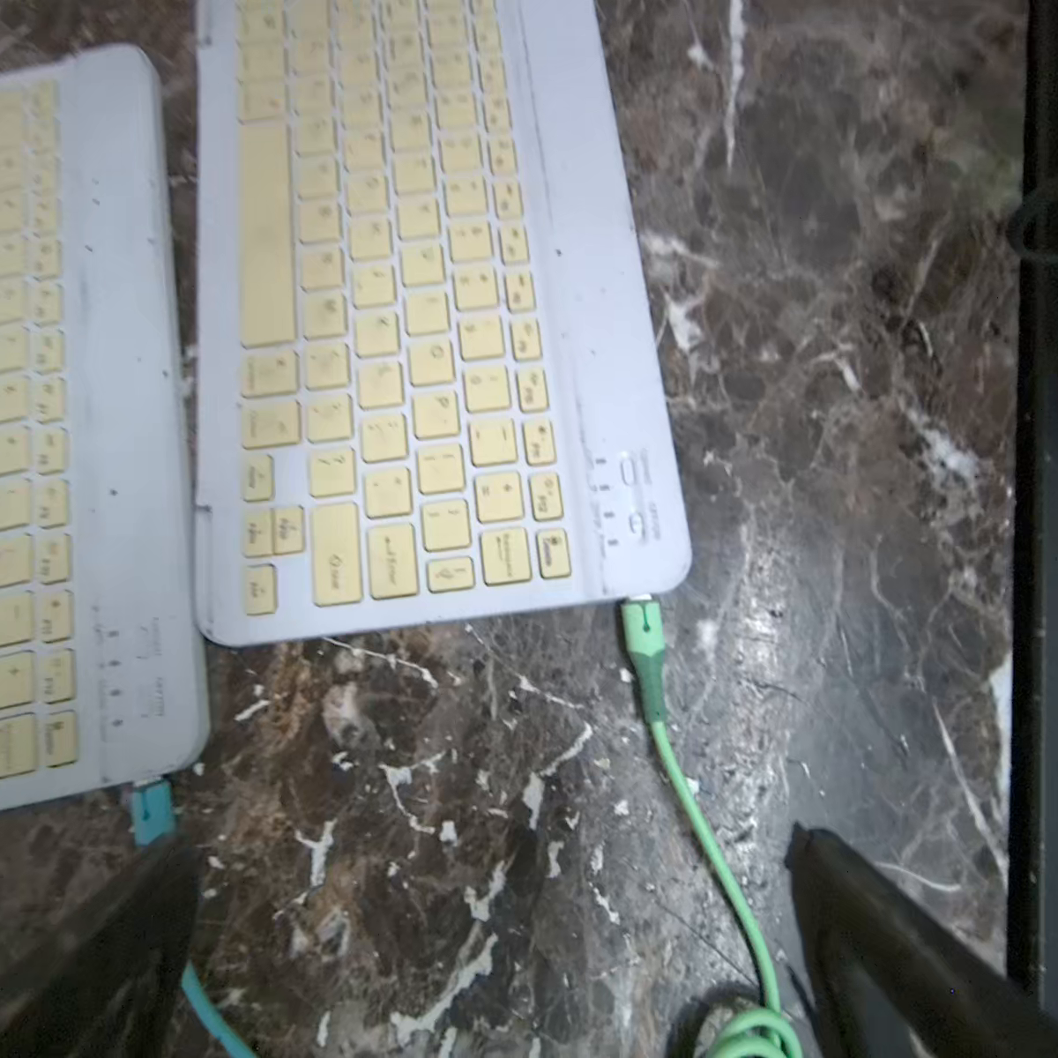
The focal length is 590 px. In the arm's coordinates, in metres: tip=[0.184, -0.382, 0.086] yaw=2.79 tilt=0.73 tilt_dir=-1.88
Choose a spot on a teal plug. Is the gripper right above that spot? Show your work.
Teal plug: at (150, 810)
Spot straight below the gripper: (504, 791)
Offset right in the image: about -0.099 m
Offset up in the image: about -0.004 m
Image right, in the arm's axes = (cos(yaw), sin(yaw)) = (cos(2.79), sin(2.79)) = (-0.939, 0.344)
Image up, in the arm's axes = (-sin(yaw), cos(yaw)) = (-0.344, -0.939)
Move = offset right * image right + offset up * image up = -0.099 * (-0.939, 0.344) + (-0.004) * (-0.344, -0.939) = (0.094, -0.030) m
Target = tip + move = (0.184, -0.382) + (0.094, -0.030) = (0.278, -0.412) m
Length of the move = sqrt(0.094^2 + (-0.030)^2) = 0.099 m
Lined up (within 0.02 m)? 0.099 >= 0.02, so no
